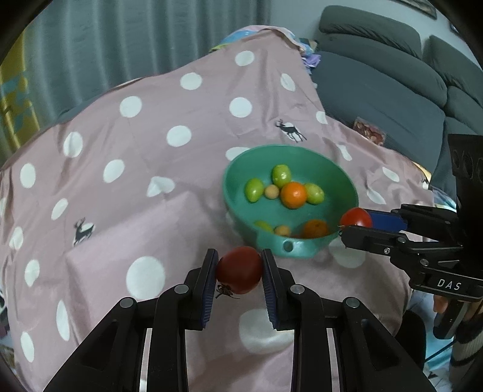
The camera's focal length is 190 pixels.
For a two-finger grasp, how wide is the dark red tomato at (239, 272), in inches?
Approximately 1.0 in.
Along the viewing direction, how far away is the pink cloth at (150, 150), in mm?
433 mm from the camera.
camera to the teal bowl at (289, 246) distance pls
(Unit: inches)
The teal bowl at (289, 246) sits about 7.6 in away.
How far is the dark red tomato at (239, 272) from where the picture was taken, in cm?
About 9.9 cm.
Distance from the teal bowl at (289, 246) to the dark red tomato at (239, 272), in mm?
They're about 107 mm apart.
